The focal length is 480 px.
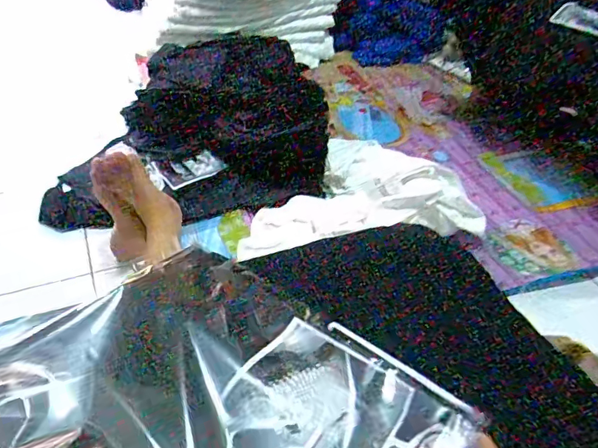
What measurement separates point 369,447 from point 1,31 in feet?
6.717

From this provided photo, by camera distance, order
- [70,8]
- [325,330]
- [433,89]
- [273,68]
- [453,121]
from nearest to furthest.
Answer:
1. [325,330]
2. [273,68]
3. [453,121]
4. [433,89]
5. [70,8]

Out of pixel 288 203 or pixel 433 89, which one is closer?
pixel 288 203

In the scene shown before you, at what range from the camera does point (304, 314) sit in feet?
1.524

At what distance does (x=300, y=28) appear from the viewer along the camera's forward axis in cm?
161.4

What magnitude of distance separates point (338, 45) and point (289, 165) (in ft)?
2.524

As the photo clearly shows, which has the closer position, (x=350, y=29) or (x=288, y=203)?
(x=288, y=203)

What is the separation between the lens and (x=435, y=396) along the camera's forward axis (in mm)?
396

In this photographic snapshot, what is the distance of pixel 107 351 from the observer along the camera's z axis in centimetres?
42.2

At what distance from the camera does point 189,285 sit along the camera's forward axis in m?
0.473

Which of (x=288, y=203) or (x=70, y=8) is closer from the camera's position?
(x=288, y=203)

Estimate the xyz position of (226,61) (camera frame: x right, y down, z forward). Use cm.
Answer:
(-19.4, -43.4, 126.3)

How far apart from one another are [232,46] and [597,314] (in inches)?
41.28

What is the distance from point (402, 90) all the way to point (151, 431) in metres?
1.418

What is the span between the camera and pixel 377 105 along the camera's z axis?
148.2cm

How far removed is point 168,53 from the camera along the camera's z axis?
1266mm

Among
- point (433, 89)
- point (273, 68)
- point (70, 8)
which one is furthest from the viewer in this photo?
point (70, 8)

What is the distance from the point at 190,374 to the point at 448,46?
4.903ft

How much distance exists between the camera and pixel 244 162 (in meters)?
1.149

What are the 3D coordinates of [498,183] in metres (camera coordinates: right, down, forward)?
(0.487, -0.101, 1.205)

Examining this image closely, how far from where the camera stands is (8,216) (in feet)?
3.231

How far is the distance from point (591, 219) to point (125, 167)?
99.4 centimetres

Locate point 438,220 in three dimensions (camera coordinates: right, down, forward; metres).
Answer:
(0.283, -0.007, 0.995)
